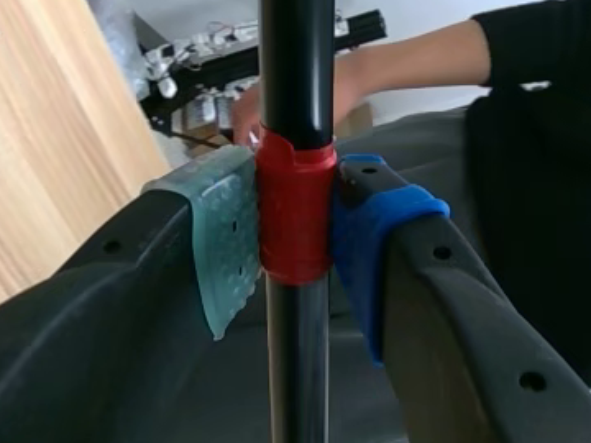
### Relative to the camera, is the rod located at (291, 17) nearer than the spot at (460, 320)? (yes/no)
No.

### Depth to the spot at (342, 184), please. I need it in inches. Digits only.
4.5

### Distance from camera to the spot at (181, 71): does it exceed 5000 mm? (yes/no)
No.

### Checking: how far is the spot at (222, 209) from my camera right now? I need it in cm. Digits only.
10.9

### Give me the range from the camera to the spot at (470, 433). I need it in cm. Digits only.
6.8

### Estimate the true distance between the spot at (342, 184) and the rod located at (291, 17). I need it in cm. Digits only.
3.1

